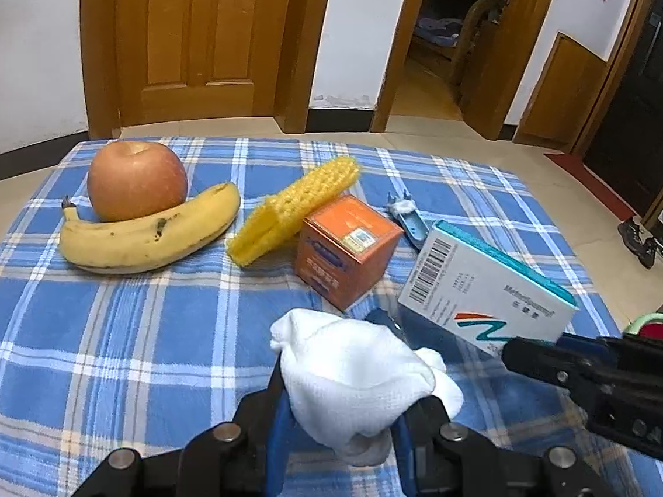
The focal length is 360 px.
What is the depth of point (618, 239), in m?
1.631
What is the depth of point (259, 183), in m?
0.302
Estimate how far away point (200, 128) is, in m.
1.477
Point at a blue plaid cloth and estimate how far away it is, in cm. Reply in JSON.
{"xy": [62, 367], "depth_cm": 15.4}
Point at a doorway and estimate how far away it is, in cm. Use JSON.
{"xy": [445, 42], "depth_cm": 295.3}
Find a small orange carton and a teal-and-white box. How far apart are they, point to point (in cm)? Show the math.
Small orange carton: pixel (348, 243), depth ≈ 19.5 cm
Teal-and-white box: pixel (465, 285), depth ≈ 17.8 cm
Gap in the image plane ≈ 6.4 cm
Depth gap = 19.5 − 17.8 = 1.7 cm
Total distance = √(gap in the image plane² + depth gap²) = √(6.4² + 1.7²) = 6.6 cm
